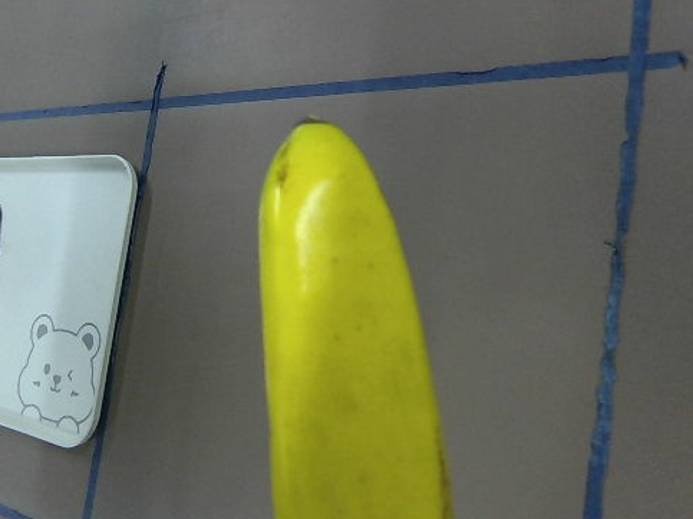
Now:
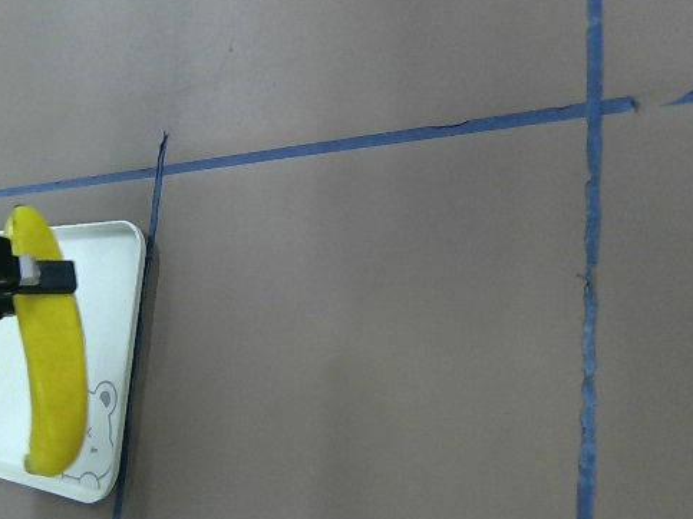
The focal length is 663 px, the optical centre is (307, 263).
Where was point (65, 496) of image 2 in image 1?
[42, 439]
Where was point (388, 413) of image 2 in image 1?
hidden
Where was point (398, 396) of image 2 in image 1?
hidden
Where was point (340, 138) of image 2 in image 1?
[355, 79]
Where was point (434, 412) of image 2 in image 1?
[437, 377]
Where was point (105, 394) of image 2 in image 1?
[88, 337]
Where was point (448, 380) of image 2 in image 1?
[455, 345]
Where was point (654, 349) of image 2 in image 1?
[682, 325]
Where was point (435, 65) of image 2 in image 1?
[464, 4]
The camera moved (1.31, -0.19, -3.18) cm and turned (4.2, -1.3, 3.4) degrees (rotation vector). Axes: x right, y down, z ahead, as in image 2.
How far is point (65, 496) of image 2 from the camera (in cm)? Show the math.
In image 1: (42, 439)
Lens distortion: small
Without the rotation = (42, 439) rotated by (-4.2, 1.3, -3.4) degrees = (66, 506)
Disparity in y = 506 - 496 = 10 px
Pixels from centre = 506 - 263 = 243 px
Depth = (focal length * move down - pixels from centre * move ahead) / disparity = (663 * (-0.19) - 243 * (-3.18)) / 10 = (-125.97 - (-772.74)) / 10 = 646.77 / 10 = 64.7 cm
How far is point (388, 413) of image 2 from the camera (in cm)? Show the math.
In image 1: hidden, so can't triangulate
Depth ~ 47.0 cm
